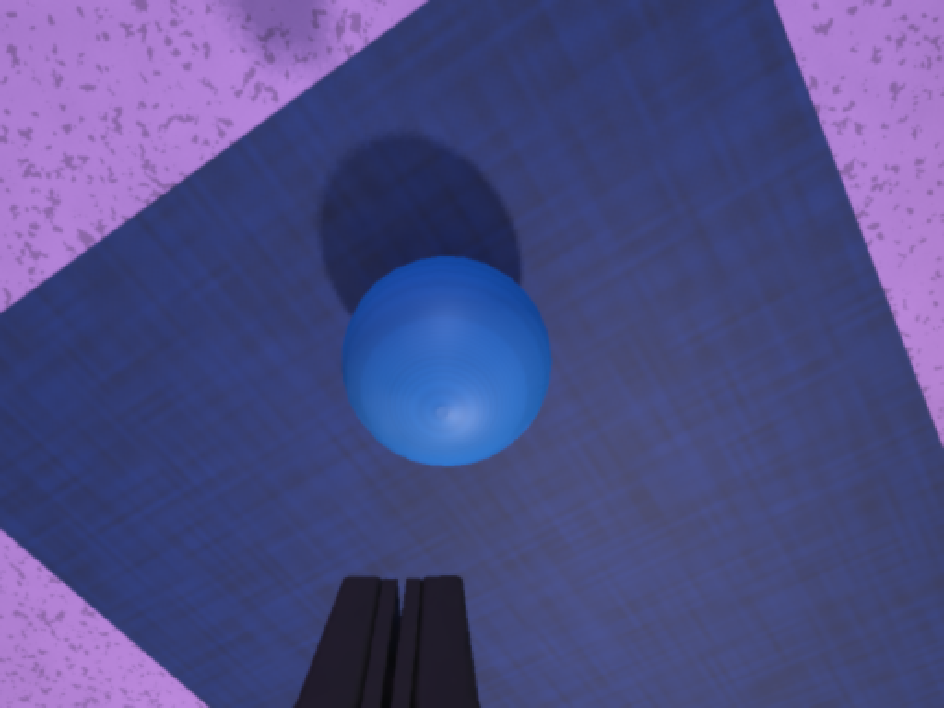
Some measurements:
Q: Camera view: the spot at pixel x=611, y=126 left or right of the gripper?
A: right
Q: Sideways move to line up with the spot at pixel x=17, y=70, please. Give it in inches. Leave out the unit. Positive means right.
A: -4.4
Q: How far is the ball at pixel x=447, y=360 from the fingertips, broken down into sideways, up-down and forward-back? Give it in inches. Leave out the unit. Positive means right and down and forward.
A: (+0.2, -0.6, +2.5)
